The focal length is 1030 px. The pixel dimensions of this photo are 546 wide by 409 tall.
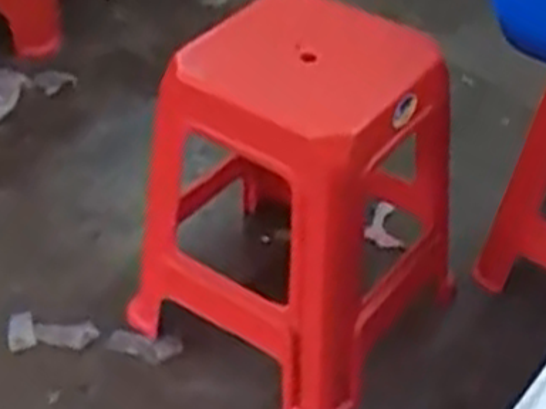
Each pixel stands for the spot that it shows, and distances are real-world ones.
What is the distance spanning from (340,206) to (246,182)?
435mm

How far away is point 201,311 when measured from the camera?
1.522 m

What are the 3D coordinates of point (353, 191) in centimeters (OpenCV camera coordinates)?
(10.4, -1.8, 133.5)

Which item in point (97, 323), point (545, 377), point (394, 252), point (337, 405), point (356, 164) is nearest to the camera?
point (545, 377)

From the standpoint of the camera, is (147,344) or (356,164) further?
(147,344)

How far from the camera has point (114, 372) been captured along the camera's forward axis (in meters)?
1.632

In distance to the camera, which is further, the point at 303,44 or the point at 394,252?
the point at 394,252

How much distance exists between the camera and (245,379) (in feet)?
5.070

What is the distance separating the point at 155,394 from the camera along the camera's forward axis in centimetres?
158.1

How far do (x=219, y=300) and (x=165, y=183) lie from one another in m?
0.188

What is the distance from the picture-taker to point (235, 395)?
1.544 metres

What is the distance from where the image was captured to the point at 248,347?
154.3 centimetres

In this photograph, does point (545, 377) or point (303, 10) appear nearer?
point (545, 377)

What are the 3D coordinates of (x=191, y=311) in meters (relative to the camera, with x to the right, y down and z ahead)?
(-0.122, 0.161, 1.544)

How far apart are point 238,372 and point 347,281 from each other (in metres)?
0.263

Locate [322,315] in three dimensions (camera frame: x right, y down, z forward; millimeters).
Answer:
(68, 156, 1434)

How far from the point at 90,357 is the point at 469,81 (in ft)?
3.931

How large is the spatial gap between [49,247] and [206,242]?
0.275 meters

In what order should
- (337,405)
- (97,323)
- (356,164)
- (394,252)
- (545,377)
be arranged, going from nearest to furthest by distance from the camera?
(545,377), (356,164), (337,405), (97,323), (394,252)

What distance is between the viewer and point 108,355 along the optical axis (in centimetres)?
164.3

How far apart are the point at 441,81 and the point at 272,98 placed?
0.925ft

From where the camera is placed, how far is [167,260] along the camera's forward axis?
5.154ft

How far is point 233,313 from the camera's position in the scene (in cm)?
148.6
